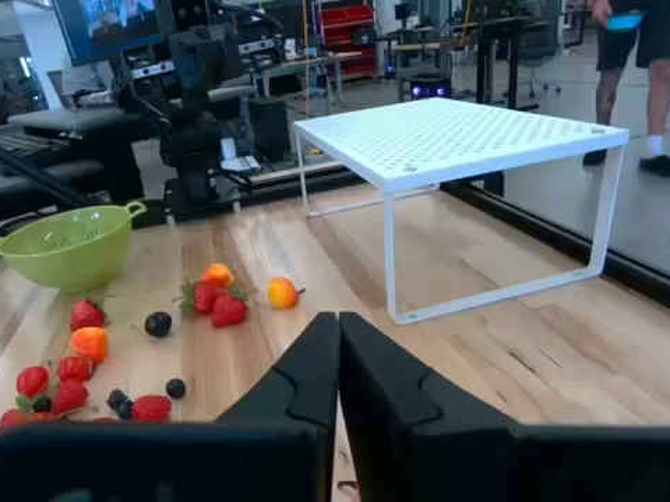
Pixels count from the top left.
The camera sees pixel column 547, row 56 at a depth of 4776 millimetres.
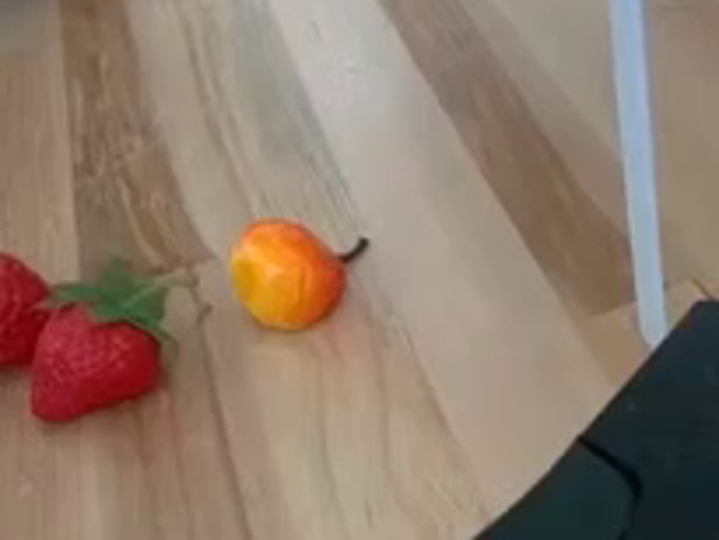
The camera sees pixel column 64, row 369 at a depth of 336 millimetres.
